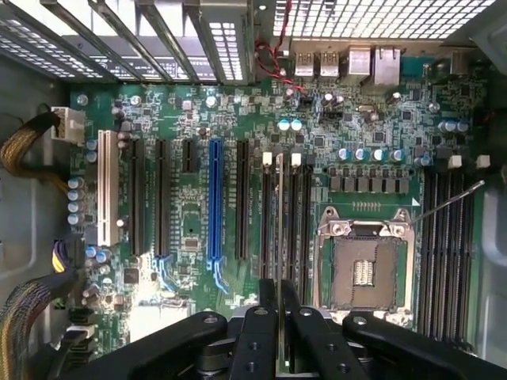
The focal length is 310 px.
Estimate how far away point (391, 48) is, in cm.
20.7
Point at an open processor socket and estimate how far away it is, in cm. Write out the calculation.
Location: (364, 270)
Edges: (315, 264), (413, 267)
Size in pixels = √((413 - 315)² + (267 - 264)²) = 98 px
True size ≈ 7.6 cm
Depth = focal length × true size / size in pixels = 310 × 7.6 / 98 = 24.0 cm
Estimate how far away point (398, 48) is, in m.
0.206
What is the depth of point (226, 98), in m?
0.240
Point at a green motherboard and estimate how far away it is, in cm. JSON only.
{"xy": [191, 229], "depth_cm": 24.4}
